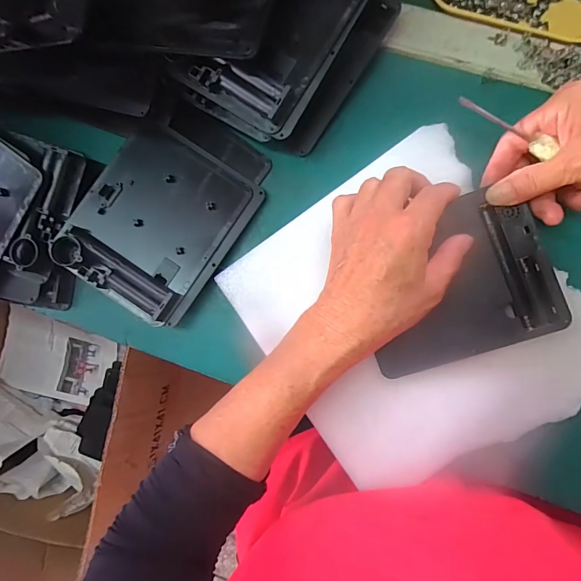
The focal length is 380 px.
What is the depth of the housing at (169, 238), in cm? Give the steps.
Endpoints: (205, 151), (106, 296)
Physical size ≈ 13.7 cm
Size in pixels = sqrt((205 - 106)^2 + (296 - 151)^2) = 176 px
Depth = focal length * physical size / size in pixels = 380 * 13.7 / 176 = 29.6 cm
